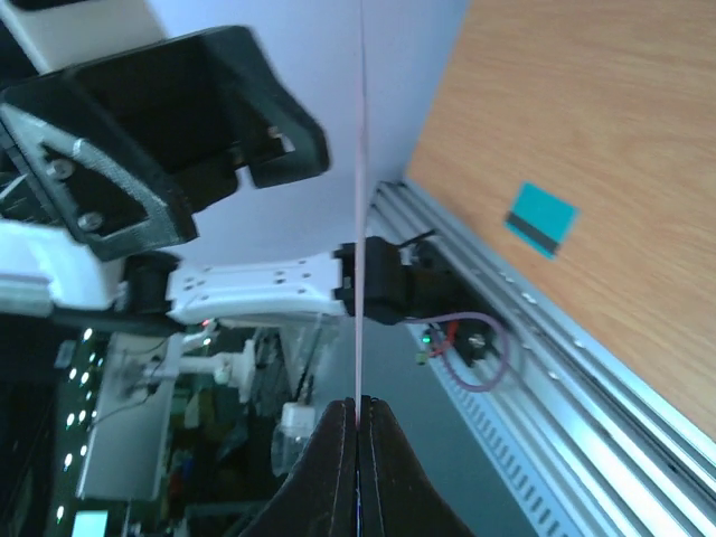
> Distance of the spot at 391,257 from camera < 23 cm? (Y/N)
N
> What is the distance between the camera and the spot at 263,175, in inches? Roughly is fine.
8 in
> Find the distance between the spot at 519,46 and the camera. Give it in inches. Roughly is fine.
20 in
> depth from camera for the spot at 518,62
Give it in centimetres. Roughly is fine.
50 cm
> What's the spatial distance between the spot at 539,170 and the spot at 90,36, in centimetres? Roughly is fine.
40 cm
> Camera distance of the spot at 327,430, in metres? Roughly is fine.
0.08 m
